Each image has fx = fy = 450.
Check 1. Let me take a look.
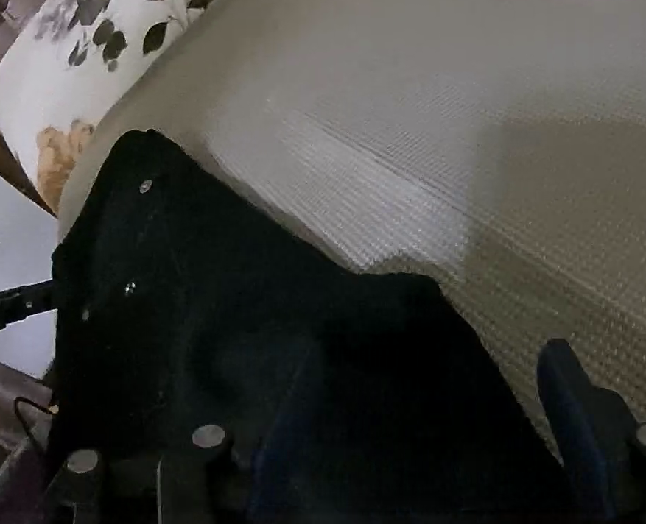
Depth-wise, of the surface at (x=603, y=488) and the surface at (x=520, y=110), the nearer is the surface at (x=603, y=488).
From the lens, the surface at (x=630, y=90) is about 14.0 cm away.
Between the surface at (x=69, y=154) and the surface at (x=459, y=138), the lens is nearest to the surface at (x=459, y=138).
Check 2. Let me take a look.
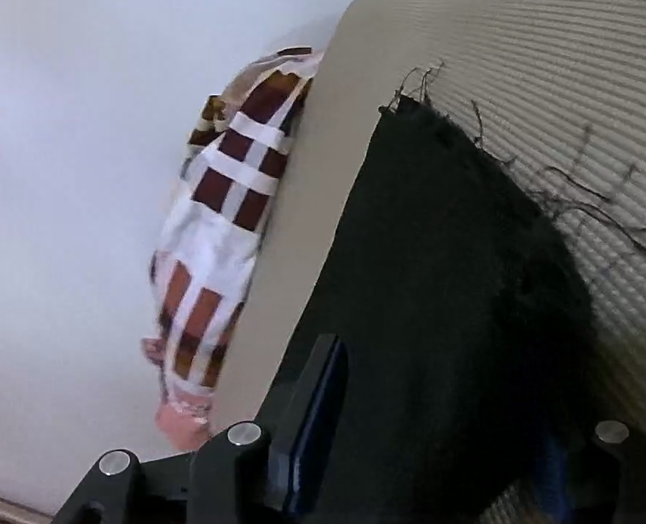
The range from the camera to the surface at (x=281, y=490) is 7.1 cm.
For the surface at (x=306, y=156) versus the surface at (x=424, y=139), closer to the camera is the surface at (x=424, y=139).
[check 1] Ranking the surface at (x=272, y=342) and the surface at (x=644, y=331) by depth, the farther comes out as the surface at (x=272, y=342).
